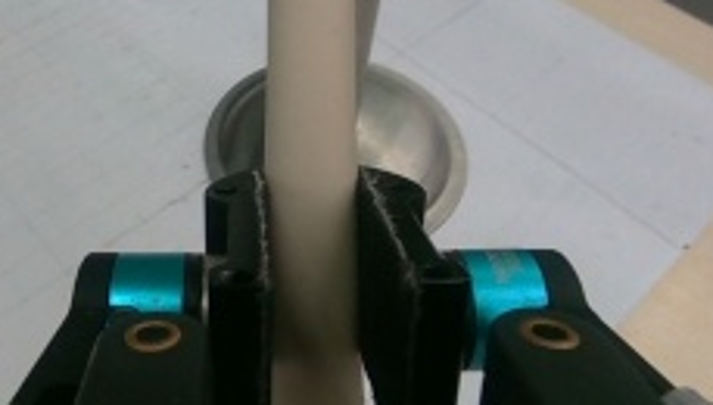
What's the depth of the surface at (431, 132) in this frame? 15.7in.
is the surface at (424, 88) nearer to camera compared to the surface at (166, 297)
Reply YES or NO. NO.
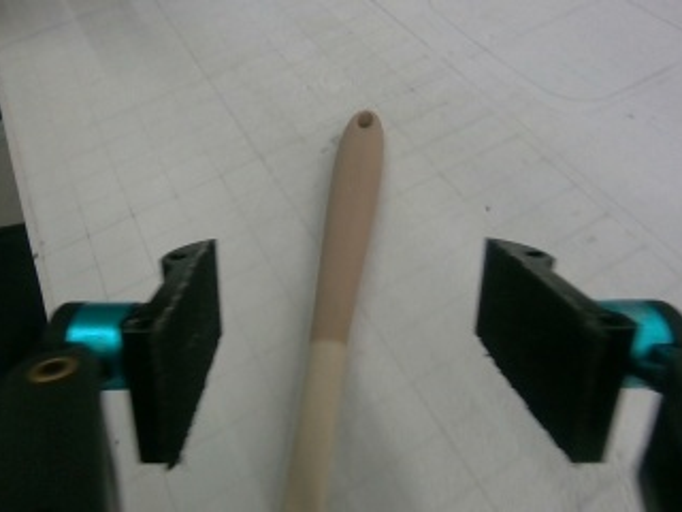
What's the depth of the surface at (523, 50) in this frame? 11.0in.
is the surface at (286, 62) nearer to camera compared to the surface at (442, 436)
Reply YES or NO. NO.
